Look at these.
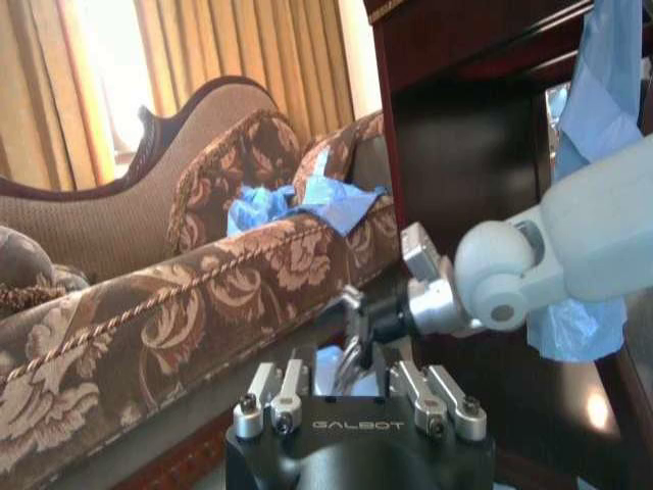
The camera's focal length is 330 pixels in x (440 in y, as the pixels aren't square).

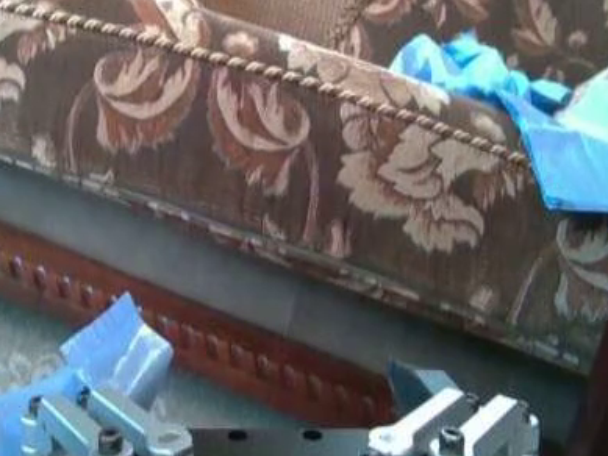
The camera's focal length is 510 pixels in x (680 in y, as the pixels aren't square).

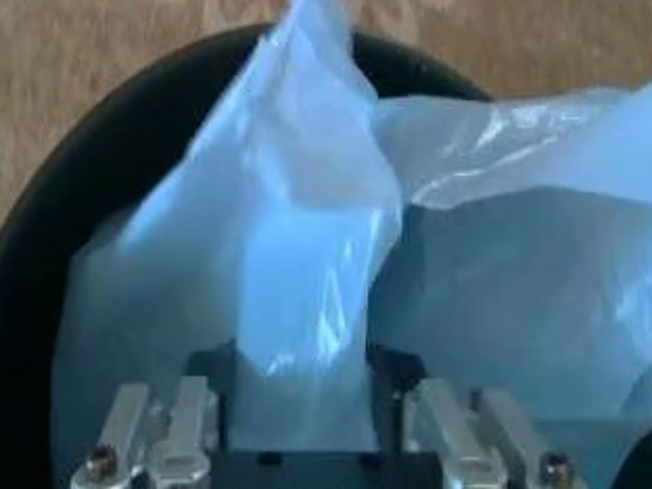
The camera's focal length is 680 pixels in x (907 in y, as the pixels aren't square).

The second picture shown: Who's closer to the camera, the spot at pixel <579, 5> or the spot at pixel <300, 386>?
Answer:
spot at pixel <300, 386>
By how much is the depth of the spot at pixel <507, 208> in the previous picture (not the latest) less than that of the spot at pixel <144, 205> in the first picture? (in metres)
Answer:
0.83
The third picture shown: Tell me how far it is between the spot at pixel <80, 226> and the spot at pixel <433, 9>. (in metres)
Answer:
0.41
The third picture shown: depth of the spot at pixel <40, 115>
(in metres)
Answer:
0.46
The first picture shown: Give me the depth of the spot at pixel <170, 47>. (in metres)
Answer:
2.25
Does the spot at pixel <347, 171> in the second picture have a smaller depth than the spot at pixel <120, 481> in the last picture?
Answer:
Nope.
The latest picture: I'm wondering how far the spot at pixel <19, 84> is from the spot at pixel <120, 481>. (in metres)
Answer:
0.40
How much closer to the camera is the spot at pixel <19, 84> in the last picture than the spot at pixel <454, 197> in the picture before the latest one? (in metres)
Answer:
0.20
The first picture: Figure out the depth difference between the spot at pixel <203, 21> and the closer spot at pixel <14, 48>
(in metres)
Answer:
0.72
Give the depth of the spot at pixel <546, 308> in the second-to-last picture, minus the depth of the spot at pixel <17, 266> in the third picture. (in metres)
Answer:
0.48
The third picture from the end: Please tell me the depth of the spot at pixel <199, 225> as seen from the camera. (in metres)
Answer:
1.34
